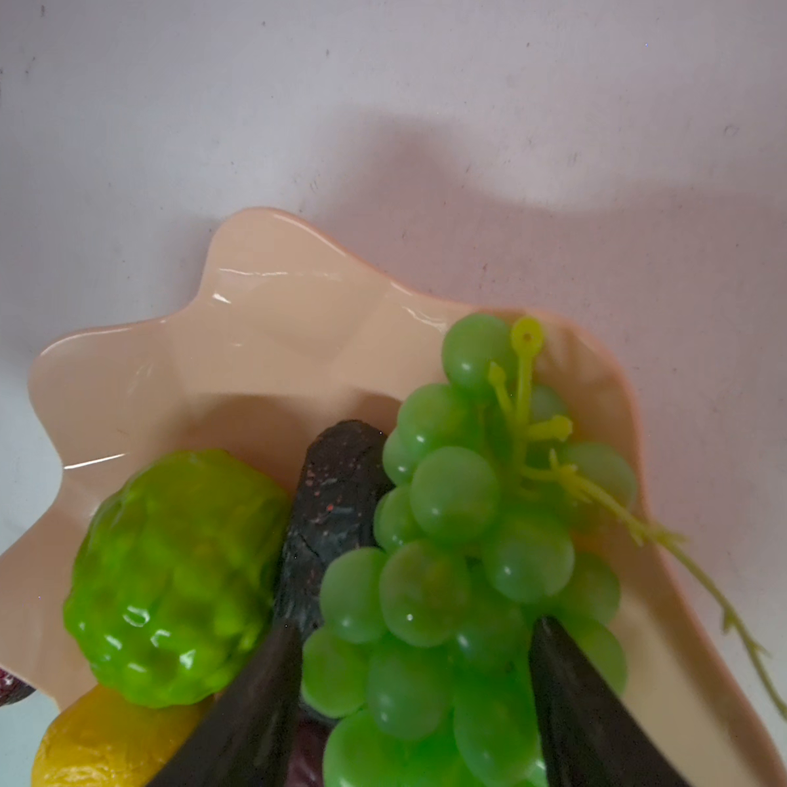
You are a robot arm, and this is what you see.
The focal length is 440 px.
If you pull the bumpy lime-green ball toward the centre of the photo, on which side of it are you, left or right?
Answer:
right
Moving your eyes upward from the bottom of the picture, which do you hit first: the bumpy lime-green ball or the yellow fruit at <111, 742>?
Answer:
the yellow fruit
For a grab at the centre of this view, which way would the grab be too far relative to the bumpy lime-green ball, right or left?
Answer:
right
